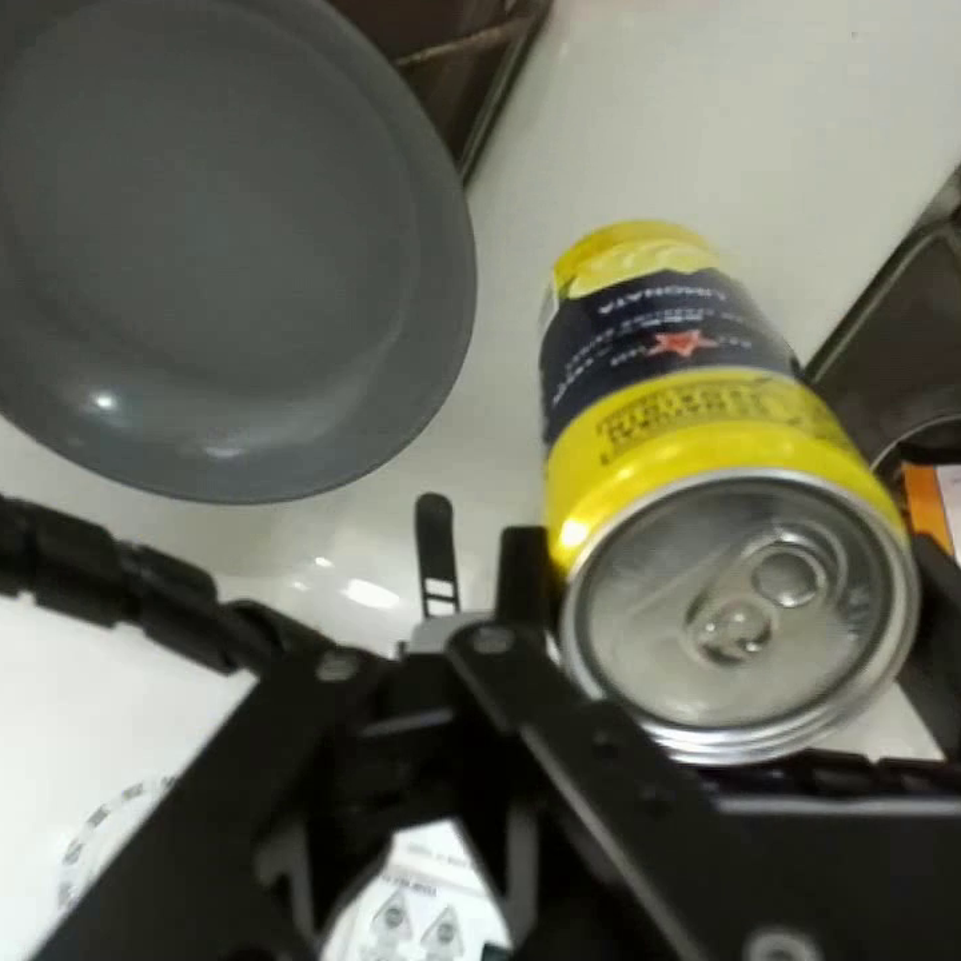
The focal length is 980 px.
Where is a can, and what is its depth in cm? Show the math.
Position in the image: (725, 525)
Endpoints: (546, 508), (871, 472)
Span in pixels = √((871 - 546)² + (508 - 472)²) = 327 px
Real span ≈ 5.0 cm
Depth = focal length × real span / span in pixels = 980 × 5.0 / 327 = 15.0 cm
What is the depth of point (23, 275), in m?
0.373
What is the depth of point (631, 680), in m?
0.160
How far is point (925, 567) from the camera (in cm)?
14.8
